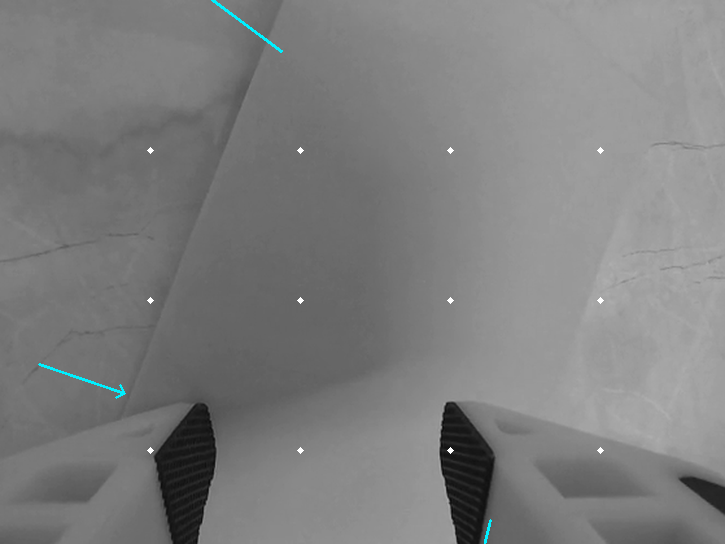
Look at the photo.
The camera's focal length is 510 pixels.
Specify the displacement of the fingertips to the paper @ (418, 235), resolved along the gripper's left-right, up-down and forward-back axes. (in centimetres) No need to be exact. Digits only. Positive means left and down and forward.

(-2, -3, +3)

